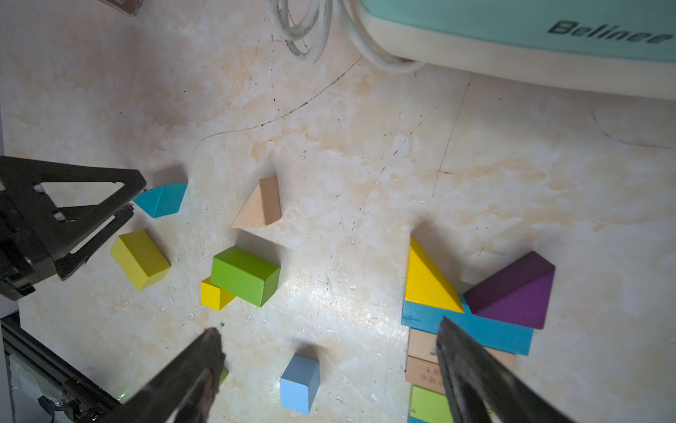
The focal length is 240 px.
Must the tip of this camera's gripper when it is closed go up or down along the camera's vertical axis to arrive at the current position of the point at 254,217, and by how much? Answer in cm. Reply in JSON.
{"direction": "up", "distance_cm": 4.0}

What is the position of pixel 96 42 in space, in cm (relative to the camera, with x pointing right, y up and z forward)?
(-27.9, 18.0, 28.2)

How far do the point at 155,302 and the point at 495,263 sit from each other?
0.395 meters

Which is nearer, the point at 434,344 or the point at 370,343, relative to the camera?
the point at 434,344

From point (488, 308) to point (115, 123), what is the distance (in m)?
0.428

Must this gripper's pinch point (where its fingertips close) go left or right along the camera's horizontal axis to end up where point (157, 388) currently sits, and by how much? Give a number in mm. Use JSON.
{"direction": "left", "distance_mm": 49}

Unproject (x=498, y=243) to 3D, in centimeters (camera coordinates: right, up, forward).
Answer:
(13.0, -2.8, 18.3)

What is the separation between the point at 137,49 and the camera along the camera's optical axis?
0.264 metres

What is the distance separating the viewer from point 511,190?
0.176m

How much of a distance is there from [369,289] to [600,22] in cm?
20.7

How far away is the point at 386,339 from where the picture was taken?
224mm

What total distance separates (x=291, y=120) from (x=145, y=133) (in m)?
0.190

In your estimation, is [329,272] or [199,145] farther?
[199,145]

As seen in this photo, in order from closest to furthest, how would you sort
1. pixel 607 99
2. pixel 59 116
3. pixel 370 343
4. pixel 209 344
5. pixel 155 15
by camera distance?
1. pixel 209 344
2. pixel 607 99
3. pixel 370 343
4. pixel 155 15
5. pixel 59 116

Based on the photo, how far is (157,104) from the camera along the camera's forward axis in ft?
0.875

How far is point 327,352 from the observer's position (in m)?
0.246

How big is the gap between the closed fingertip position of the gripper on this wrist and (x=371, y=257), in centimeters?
12.6

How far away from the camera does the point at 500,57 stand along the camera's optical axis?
14.4 centimetres

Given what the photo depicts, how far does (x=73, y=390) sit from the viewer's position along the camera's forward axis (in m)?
0.402

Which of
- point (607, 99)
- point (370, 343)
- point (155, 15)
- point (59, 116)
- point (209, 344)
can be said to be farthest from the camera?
point (59, 116)

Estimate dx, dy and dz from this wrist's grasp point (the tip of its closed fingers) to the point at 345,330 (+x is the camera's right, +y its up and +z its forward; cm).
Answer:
(1.4, -6.6, 14.0)

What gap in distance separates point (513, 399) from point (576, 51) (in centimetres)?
15.9

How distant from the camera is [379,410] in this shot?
23.7 cm

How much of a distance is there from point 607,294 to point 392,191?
16.3 cm

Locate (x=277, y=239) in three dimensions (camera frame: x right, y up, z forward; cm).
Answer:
(-5.5, -3.3, 24.5)

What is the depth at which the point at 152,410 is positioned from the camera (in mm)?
61

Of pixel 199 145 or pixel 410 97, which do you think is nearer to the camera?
pixel 410 97
